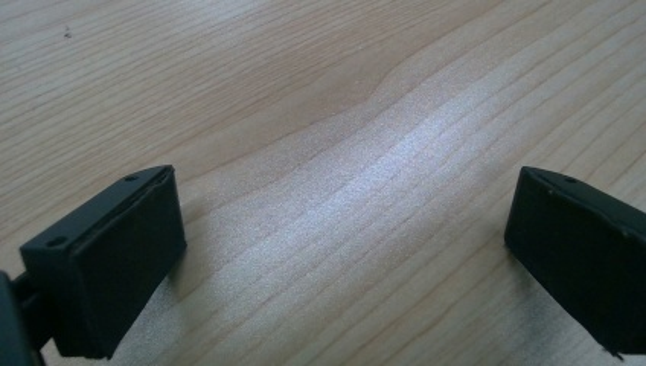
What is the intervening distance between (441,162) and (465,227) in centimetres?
2.2

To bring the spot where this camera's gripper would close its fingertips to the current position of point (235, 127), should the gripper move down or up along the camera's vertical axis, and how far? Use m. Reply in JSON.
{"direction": "up", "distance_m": 0.025}

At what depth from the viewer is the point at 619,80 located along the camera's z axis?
4.71 inches

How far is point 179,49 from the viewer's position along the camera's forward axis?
0.401 feet

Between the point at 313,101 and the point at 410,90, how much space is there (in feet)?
0.114

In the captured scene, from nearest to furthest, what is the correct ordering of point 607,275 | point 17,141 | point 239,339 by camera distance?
point 607,275, point 239,339, point 17,141

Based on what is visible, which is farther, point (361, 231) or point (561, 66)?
point (561, 66)

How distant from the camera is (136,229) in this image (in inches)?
2.57

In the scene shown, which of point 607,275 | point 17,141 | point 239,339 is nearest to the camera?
point 607,275

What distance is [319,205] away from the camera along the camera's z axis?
100 millimetres

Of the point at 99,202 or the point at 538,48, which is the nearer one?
the point at 99,202

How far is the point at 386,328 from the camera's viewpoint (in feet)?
0.283

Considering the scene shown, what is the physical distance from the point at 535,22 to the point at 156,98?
5.83 inches

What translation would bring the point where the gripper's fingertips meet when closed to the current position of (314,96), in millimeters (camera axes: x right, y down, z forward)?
(-13, -36, 2)

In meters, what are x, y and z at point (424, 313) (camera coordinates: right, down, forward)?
(0.028, 0.035, 0.088)

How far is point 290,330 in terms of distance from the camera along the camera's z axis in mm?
86

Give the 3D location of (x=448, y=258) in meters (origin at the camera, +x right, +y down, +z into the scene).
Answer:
(0.036, 0.022, 0.094)

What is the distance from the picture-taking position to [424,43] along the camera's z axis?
0.411 feet

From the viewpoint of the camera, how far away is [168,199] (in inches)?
2.99

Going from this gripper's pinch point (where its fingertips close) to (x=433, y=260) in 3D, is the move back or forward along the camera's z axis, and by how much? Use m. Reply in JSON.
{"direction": "back", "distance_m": 0.019}

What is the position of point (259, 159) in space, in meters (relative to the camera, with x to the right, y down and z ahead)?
(-0.020, -0.007, 0.105)

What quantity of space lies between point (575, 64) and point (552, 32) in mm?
17

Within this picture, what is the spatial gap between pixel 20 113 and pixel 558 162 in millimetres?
179

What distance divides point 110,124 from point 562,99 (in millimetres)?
157

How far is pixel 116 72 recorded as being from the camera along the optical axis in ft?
0.387

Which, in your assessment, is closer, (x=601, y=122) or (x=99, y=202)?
(x=99, y=202)

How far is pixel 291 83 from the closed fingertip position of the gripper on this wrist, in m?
0.047
